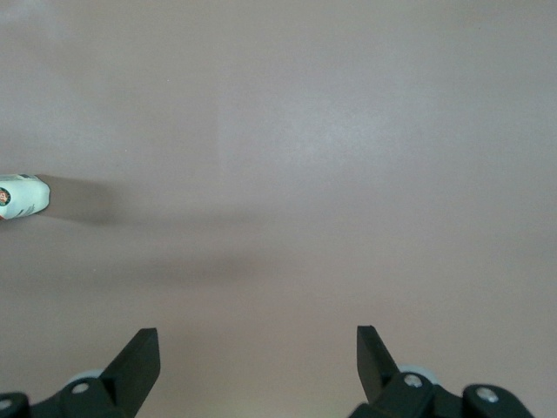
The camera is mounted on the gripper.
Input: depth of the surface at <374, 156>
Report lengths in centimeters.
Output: 61.2 cm.
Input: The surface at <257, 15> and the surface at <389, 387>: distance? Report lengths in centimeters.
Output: 62.0 cm or so.
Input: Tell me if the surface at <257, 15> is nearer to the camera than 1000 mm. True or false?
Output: true
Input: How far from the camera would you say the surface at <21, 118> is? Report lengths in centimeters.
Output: About 59.5 cm.
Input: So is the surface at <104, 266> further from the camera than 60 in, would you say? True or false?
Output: false
